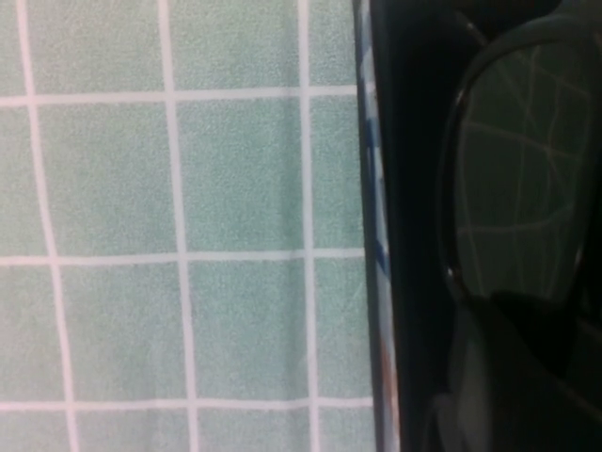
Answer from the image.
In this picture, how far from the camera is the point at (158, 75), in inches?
8.3 in
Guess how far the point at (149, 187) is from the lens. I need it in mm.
214 mm
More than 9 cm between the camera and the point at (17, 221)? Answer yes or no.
yes
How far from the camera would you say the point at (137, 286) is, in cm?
21.9 cm
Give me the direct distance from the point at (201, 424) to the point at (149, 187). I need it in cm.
9.5 cm
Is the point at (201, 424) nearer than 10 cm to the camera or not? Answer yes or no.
no
